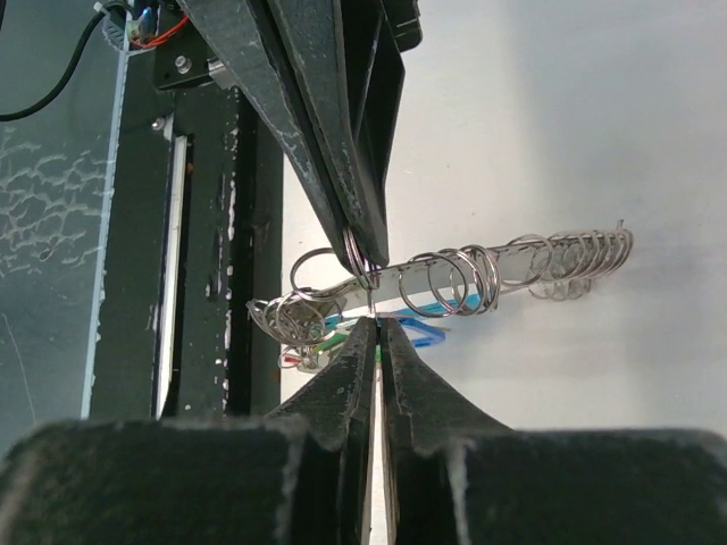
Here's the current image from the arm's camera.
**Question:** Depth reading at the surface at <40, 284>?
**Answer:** 16.6 in.

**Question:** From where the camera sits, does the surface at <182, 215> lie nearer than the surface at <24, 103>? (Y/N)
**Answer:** Y.

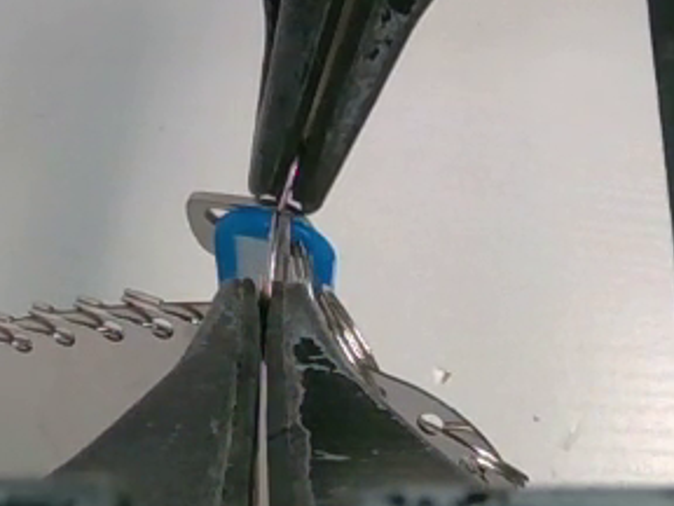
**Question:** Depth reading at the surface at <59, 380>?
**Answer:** 7.1 in.

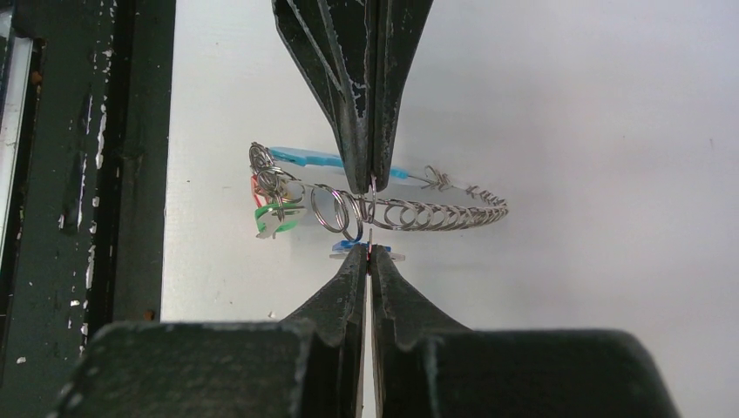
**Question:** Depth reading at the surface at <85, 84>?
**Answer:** 10.3 in.

